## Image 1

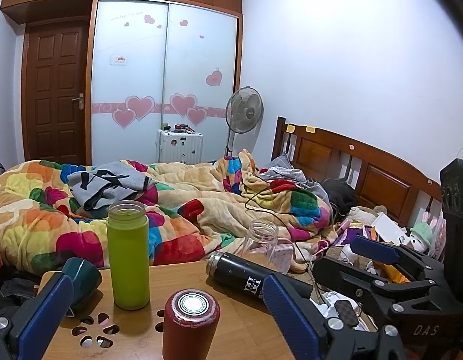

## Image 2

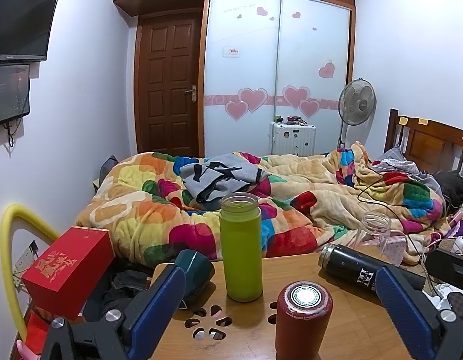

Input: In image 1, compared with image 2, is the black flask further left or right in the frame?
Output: Left
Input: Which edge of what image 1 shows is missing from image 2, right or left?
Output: Right
